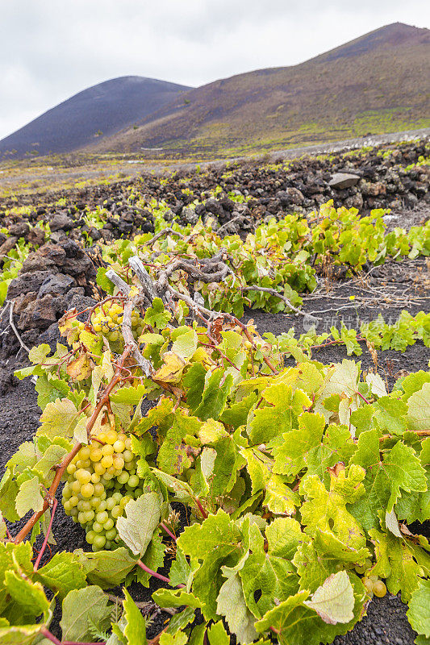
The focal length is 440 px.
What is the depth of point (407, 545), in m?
0.60
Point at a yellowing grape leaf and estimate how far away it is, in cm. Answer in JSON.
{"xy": [139, 522], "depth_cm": 58.2}
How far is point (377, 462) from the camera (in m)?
0.60
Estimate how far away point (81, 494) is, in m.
0.61
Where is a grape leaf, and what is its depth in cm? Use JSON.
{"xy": [385, 477], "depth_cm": 60.0}
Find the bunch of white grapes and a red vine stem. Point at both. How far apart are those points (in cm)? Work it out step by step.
Bunch of white grapes: pixel (101, 486), depth ≈ 61.9 cm
Red vine stem: pixel (73, 451), depth ≈ 57.8 cm
Difference across the image ≈ 6.6 cm
Depth difference = 61.9 - 57.8 = 4.1 cm
Total distance = √(difference across the image² + depth difference²) = √(6.6² + 4.1²) = 7.8 cm
